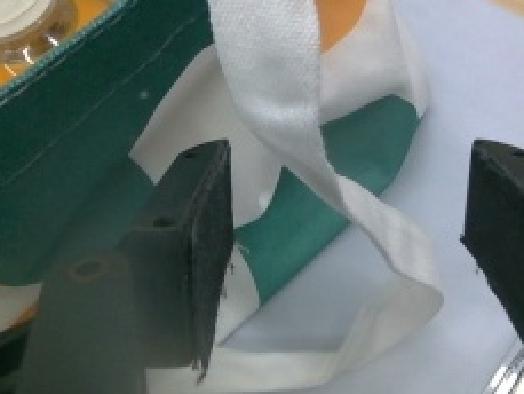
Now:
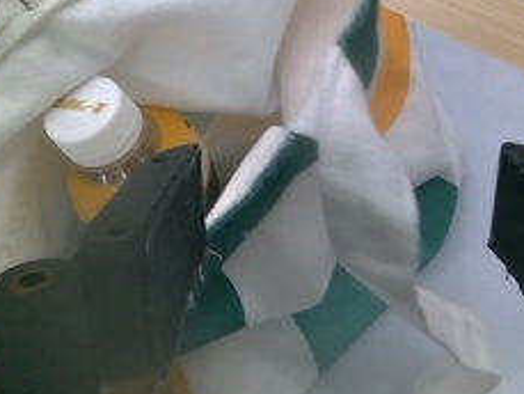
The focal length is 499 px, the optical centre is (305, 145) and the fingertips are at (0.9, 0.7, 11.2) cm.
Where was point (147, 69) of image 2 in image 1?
out of view
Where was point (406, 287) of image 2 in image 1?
[310, 145]
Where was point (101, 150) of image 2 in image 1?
out of view
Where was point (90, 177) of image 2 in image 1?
out of view
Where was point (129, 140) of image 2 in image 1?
[33, 10]
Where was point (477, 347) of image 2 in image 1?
[417, 258]
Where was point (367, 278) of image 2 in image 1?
[267, 129]
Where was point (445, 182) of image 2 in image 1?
[402, 101]
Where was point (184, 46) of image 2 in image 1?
out of view
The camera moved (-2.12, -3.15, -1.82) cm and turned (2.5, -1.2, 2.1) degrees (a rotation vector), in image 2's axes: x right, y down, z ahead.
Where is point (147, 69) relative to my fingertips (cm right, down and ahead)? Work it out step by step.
In image 1: out of view, so can't triangulate
Estimated depth: about 19.6 cm
Right of the camera = (x - centre x) * depth / focal length = (147 - 305) * 19.6 / 499 = -6.2 cm
Down from the camera = (y - centre y) * depth / focal length = (69 - 145) * 19.6 / 499 = -3.0 cm
Offset = (right, down, depth) - fingertips = (-6.2, -3.0, 19.6) - (0.9, 0.7, 11.2) = (-7.1, -3.7, 8.4) cm
Would closing now pinch that exact spot? no
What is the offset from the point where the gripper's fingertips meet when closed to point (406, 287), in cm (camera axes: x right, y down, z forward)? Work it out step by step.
In image 1: (310, 145)
Lens distortion: small
Corrected for the turn = (310, 145) rotated by (-2.5, 1.2, -2.1) degrees = (321, 166)
Disparity in y = 166 - 287 = -121 px
Pixels from centre = 166 - 145 = 21 px
Depth = (focal length * move down - pixels from centre * move ahead) / disparity = (499 * (-3.15) - 21 * (-1.82)) / (-121) = (-1571.85 - (-38.22)) / (-121) = -1533.63 / (-121) = 12.7 cm
Right of the camera = (x - centre x) * depth / focal length = (406 - 305) * 12.7 / 499 = 2.6 cm
Down from the camera = (y - centre y) * depth / focal length = (287 - 145) * 12.7 / 499 = 3.6 cm
Offset = (right, down, depth) - fingertips = (2.6, 3.6, 12.7) - (0.9, 0.7, 11.2) = (1.7, 2.9, 1.5) cm
Would closing now pinch that exact spot? no
